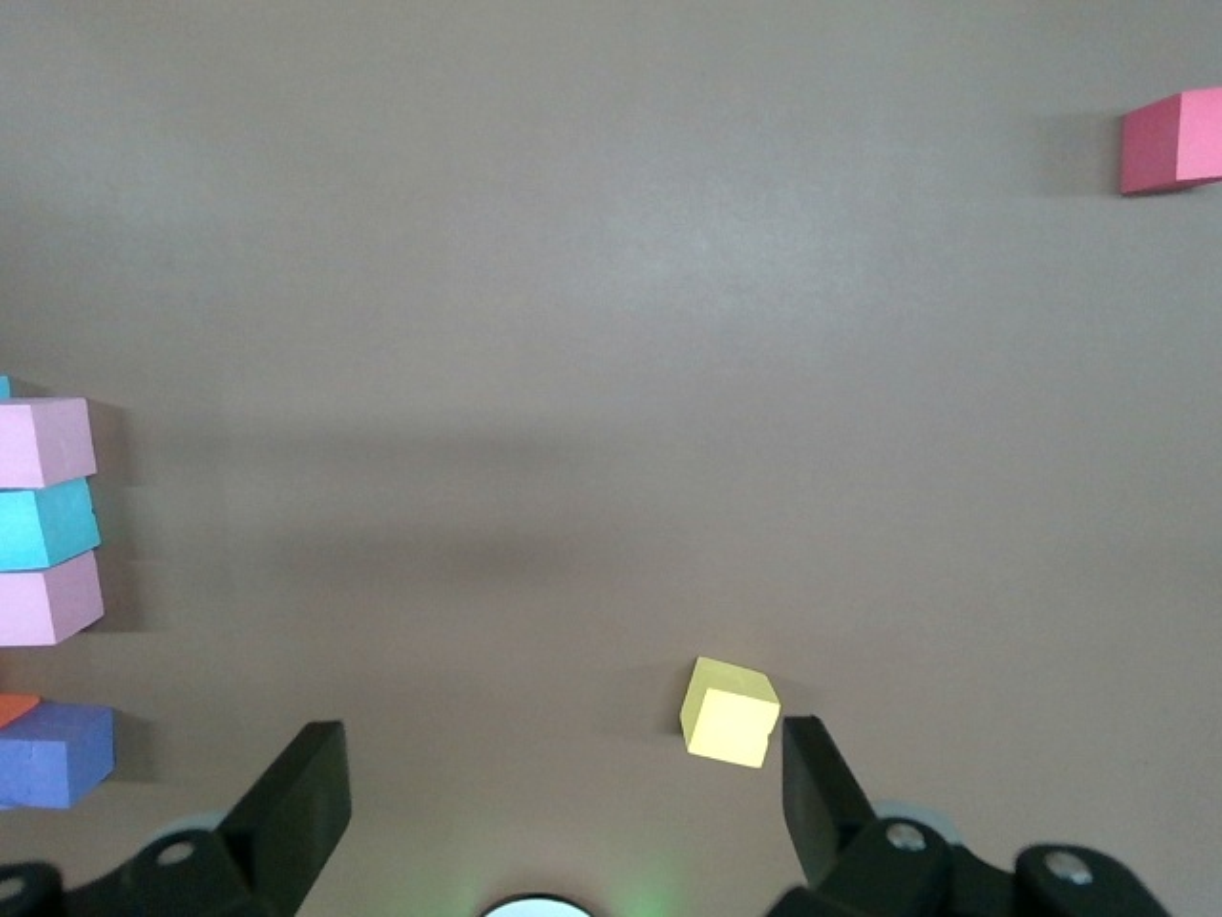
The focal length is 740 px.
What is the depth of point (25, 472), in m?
0.548
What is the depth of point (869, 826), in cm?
11.2
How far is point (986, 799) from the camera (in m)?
0.674
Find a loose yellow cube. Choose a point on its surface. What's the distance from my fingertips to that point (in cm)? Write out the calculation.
Where the fingertips would meet: pixel (566, 730), depth: about 16.4 cm
Loose yellow cube: pixel (730, 711), depth: about 59.1 cm
Ahead = object depth - fingertip depth = 59.1 - 16.4 = 42.7 cm
Right of the fingertips: about 10.3 cm
Down from the fingertips: about 14.1 cm
Total distance = sqrt(ahead^2 + right^2 + down^2) = sqrt(42.7^2 + 10.3^2 + 14.1^2) = 46.1 cm
